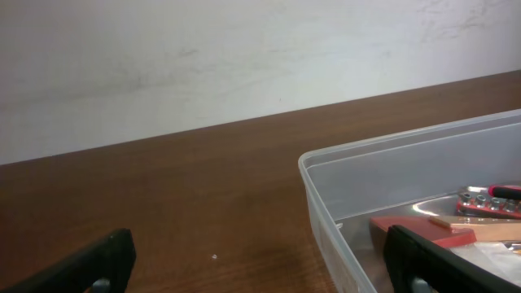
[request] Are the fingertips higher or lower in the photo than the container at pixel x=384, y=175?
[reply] lower
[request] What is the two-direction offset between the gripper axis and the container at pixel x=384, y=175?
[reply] right: 143 mm; down: 92 mm
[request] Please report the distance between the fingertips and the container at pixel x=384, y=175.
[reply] 255 mm
